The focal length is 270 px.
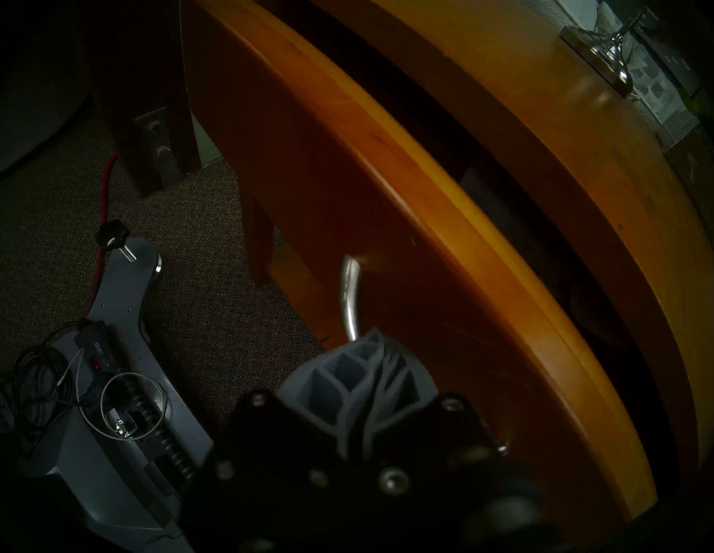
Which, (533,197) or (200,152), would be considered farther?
(200,152)

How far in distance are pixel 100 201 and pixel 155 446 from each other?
2.063 ft

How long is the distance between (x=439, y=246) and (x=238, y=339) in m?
0.60

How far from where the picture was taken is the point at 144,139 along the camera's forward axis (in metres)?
0.52

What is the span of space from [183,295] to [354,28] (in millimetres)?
638

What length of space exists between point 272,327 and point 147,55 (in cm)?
60.6

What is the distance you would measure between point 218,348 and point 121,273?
0.819 ft

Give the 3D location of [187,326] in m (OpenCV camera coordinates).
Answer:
(-0.364, 0.116, 0.568)

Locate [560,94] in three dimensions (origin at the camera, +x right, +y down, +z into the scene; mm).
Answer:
(100, -87, 108)

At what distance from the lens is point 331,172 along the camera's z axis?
0.10 m

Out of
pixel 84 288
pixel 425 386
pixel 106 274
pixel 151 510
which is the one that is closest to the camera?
pixel 425 386

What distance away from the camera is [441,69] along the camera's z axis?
9.4cm

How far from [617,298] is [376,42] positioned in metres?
0.14

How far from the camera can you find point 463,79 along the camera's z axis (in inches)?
3.55

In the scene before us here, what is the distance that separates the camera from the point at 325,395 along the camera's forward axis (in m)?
0.08

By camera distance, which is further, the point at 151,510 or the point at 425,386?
the point at 151,510

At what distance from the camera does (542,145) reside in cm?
8.3

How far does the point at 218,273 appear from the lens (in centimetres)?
63.3

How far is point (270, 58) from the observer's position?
98mm

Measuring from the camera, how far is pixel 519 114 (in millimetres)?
84

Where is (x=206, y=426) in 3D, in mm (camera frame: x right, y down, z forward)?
(-295, 310, 504)

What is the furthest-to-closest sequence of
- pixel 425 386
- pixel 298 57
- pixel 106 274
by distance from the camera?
pixel 106 274
pixel 298 57
pixel 425 386

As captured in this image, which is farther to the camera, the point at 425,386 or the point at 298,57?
the point at 298,57
